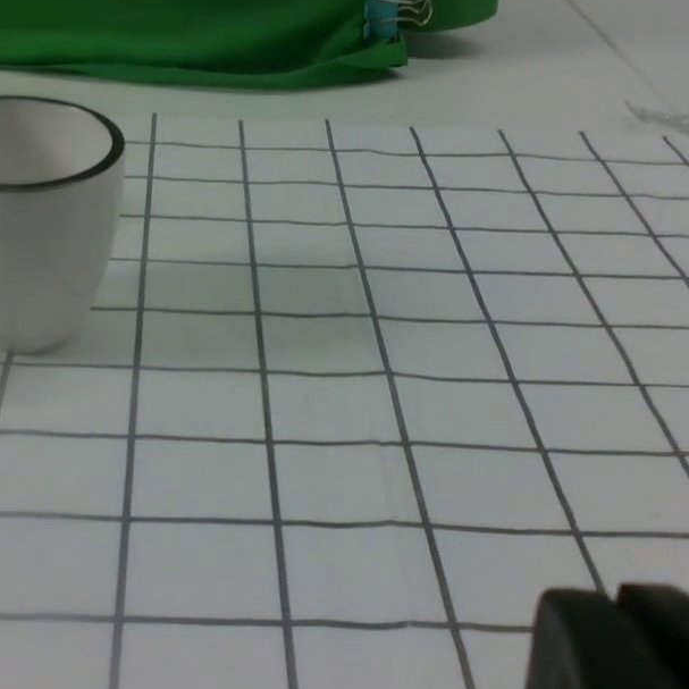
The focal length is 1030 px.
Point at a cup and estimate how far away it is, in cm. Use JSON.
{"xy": [13, 161], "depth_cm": 39.7}
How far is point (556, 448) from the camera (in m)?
0.372
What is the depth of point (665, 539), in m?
0.338
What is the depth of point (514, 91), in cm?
65.4
